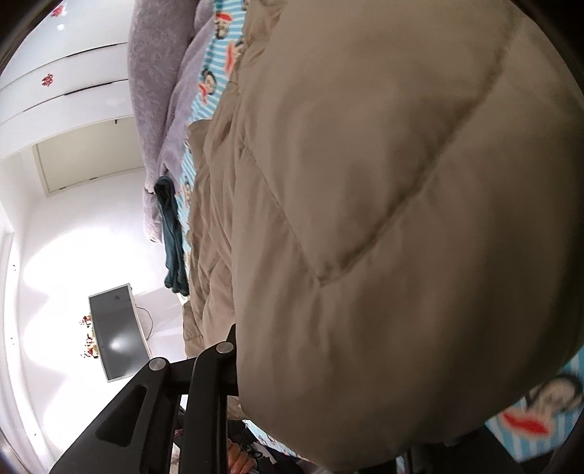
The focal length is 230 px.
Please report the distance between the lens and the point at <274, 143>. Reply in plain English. The point at <274, 143> has a depth from the camera of 8.3 cm.
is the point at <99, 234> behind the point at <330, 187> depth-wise Yes
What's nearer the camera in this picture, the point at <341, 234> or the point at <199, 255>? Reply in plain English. Measured from the camera, the closer of the point at <341, 234> and the point at <199, 255> is the point at <341, 234>.
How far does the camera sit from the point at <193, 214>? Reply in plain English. The point at <193, 214> appears at a camera distance of 20.7 cm.
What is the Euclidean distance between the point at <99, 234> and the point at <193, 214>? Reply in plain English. The estimated distance from the point at <193, 214> to the point at <99, 234> is 200.5 cm.
